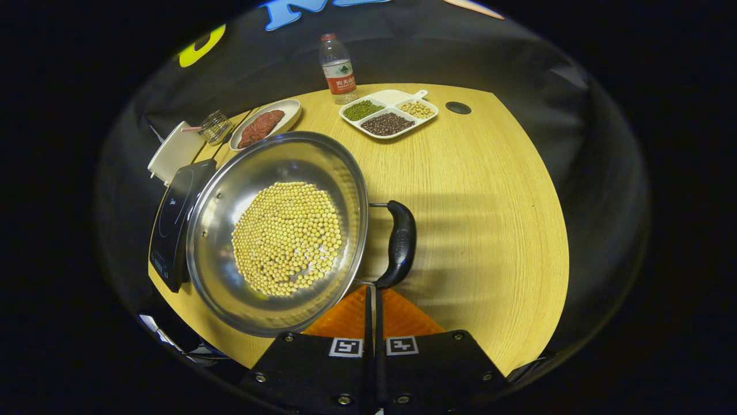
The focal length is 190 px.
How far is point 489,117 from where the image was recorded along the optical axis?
277 mm

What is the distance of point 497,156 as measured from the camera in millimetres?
234

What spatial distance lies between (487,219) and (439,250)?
79 millimetres

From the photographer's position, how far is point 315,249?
0.207 m

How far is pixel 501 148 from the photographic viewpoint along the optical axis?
0.239 m

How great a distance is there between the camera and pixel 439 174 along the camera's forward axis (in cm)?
23.6

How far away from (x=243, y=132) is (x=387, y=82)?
0.420m

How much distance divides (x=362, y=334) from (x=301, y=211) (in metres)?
0.189

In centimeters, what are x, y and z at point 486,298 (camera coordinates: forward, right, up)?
(15.5, 13.0, -10.9)

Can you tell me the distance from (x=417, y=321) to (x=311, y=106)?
520 mm

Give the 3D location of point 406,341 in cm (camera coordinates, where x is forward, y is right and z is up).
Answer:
(6.3, 1.6, -6.6)

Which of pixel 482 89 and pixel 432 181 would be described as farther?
pixel 482 89

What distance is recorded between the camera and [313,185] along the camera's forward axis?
241 mm

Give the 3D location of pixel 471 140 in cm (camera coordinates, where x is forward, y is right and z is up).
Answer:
(25.5, 17.1, 13.7)

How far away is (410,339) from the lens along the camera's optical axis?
0.064 metres

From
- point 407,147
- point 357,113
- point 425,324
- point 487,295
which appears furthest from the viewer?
point 357,113

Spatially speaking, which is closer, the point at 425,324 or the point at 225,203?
the point at 425,324

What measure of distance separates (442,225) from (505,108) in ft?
1.317

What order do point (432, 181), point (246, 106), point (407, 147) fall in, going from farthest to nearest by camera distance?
1. point (246, 106)
2. point (407, 147)
3. point (432, 181)

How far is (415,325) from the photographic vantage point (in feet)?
0.271

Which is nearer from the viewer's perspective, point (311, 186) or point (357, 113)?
point (311, 186)

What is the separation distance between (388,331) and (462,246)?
148 millimetres
